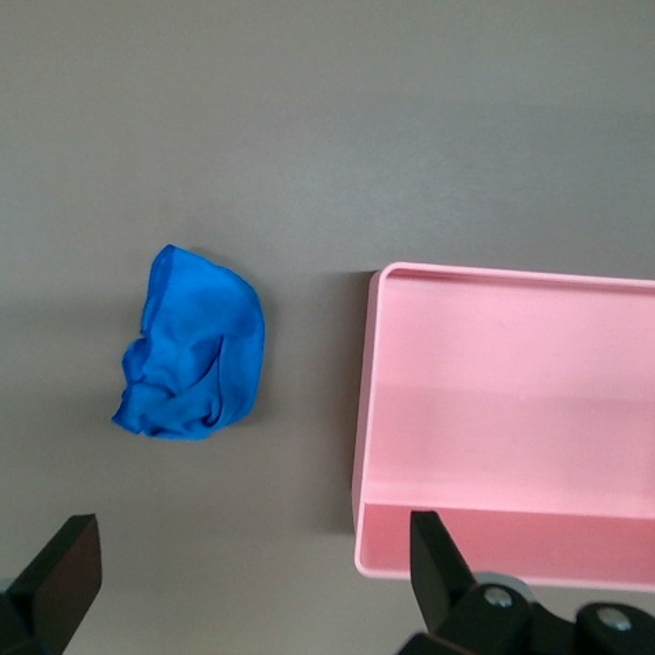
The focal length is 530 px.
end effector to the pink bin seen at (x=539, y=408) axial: 0.319 m
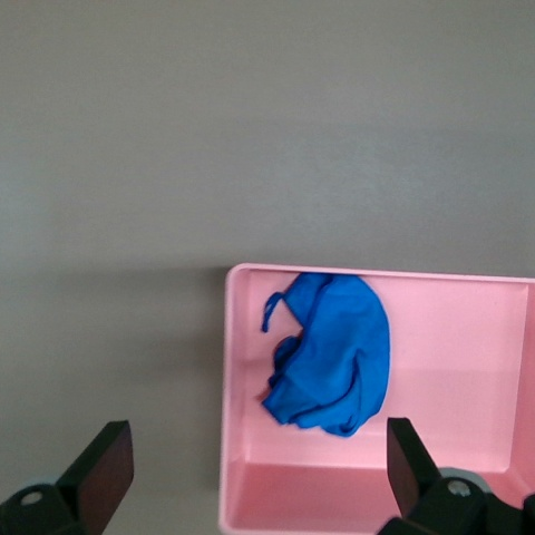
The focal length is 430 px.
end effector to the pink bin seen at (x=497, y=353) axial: 0.297 m
